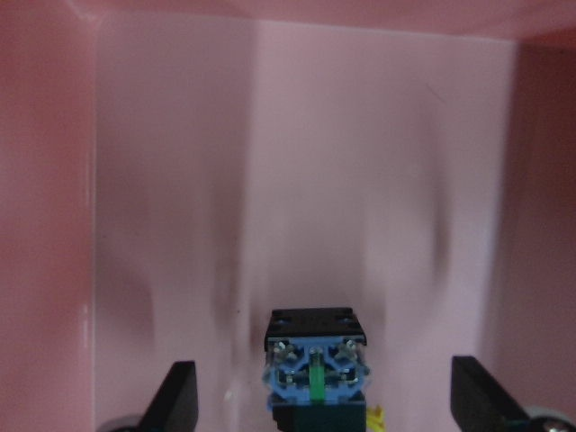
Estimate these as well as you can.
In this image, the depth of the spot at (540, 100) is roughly 15.9 cm.
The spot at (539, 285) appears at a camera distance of 17.0 cm.
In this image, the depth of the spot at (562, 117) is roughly 16.0 cm.
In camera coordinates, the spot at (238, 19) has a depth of 15.3 cm.
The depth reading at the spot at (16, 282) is 12.8 cm.
